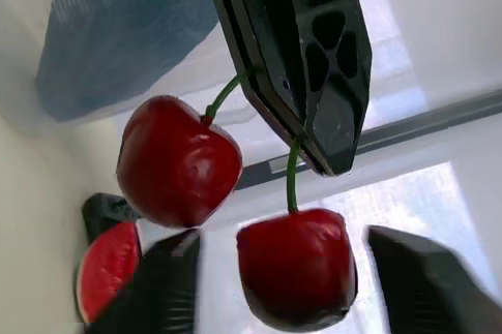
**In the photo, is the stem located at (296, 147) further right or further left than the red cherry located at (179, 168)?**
right

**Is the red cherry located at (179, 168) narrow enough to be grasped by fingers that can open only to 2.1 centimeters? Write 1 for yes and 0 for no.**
0

